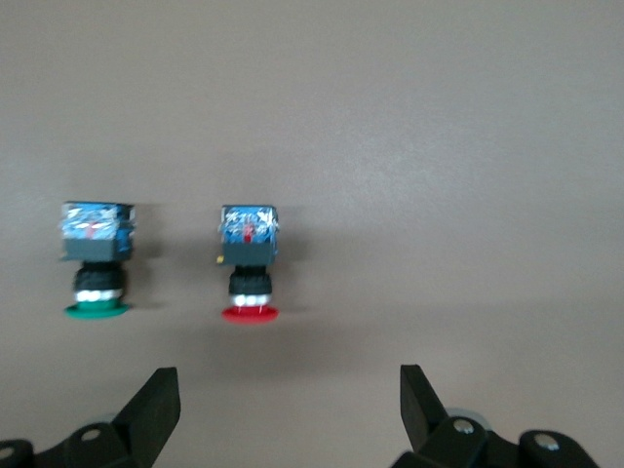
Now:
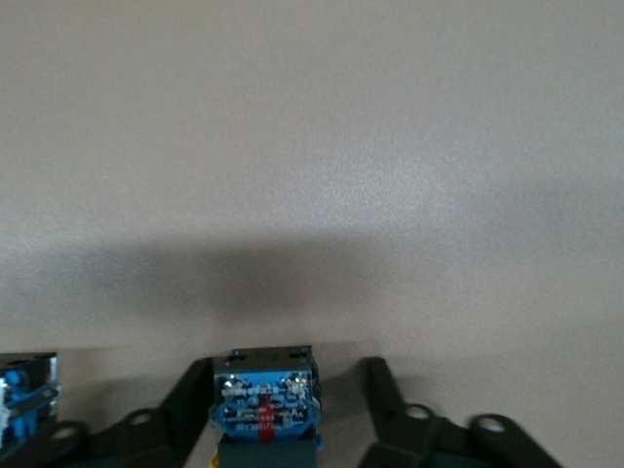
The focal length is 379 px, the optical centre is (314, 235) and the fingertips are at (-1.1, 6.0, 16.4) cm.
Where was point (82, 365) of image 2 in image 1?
[148, 212]
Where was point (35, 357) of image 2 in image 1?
[123, 204]
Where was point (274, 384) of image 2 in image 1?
[253, 214]
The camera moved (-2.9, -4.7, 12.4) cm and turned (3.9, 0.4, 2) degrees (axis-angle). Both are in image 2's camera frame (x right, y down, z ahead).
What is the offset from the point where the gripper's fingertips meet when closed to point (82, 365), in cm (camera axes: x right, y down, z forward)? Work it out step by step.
Match in image 1: (148, 212)
Lens distortion: small
With the camera's turn undone = (148, 212) rotated by (-3.9, -0.4, -2) degrees = (145, 244)
Parallax in y = 244 − 365 = -121 px
Pixels from centre = 244 − 235 = 9 px
Depth = (focal length × move down − pixels from centre × move ahead) / parallax = (379 × (-4.7) − 9 × 12.4) / (-121) = (-1781.3 − 111.6) / (-121) = -1892.9 / (-121) = 15.6 cm
Right of the camera ≈ -9.7 cm
Down from the camera ≈ 5.4 cm
From the fingertips = (right, down, depth) − fingertips = (-9.7, 5.4, 15.6) − (-1.1, 6.0, 16.4) = (-8.6, -0.6, -0.8) cm
Between the fingers? no
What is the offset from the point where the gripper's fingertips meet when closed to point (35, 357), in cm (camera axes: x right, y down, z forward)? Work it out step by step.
Match in image 1: (123, 204)
Lens distortion: small
With the camera's turn undone = (123, 204) rotated by (-3.9, -0.4, -2) degrees = (120, 237)
Parallax in y = 237 − 357 = -120 px
Pixels from centre = 237 − 235 = 2 px
Depth = (focal length × move down − pixels from centre × move ahead) / parallax = (379 × (-4.7) − 2 × 12.4) / (-120) = (-1781.3 − 24.8) / (-120) = -1806.1 / (-120) = 15.1 cm
Right of the camera ≈ -11.3 cm
Down from the camera ≈ 4.9 cm
From the fingertips = (right, down, depth) − fingertips = (-11.3, 4.9, 15.1) − (-1.1, 6.0, 16.4) = (-10.2, -1.1, -1.3) cm
Between the fingers? no
